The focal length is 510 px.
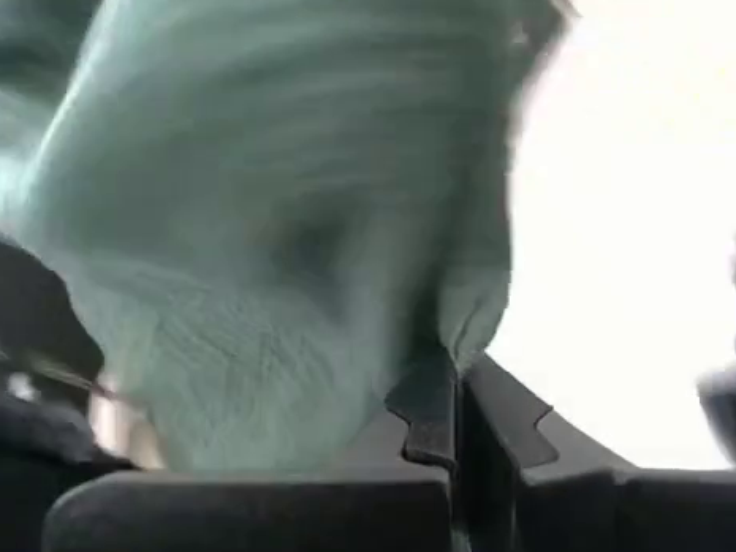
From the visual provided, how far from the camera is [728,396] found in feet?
1.009

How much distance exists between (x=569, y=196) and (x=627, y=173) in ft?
0.184

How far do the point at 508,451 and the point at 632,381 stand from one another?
351mm

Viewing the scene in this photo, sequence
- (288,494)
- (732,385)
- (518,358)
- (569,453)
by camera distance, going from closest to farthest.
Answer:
(288,494), (569,453), (732,385), (518,358)

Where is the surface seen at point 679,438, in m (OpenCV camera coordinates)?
(0.207, 0.108, 0.324)

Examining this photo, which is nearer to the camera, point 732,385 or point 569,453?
point 569,453

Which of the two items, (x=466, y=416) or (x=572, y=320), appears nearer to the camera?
(x=466, y=416)

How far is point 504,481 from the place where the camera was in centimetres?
6.5

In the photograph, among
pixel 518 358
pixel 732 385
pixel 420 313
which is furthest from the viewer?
pixel 518 358

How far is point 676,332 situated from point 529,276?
133mm

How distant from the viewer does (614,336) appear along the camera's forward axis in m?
0.387

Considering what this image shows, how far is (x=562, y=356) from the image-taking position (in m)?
0.403

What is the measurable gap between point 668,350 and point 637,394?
40 mm

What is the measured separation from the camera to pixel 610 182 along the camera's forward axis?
472 mm

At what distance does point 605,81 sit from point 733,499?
0.608 meters

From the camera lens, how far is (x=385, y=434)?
0.217ft

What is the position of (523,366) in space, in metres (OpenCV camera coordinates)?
(0.129, 0.075, 0.417)

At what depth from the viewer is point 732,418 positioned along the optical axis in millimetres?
301

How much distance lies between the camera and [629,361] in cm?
37.0

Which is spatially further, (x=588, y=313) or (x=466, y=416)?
(x=588, y=313)

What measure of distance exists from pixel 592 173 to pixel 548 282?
0.129 metres

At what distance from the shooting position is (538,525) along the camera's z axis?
5.4 centimetres

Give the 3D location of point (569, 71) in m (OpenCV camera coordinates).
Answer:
(0.236, -0.239, 0.586)
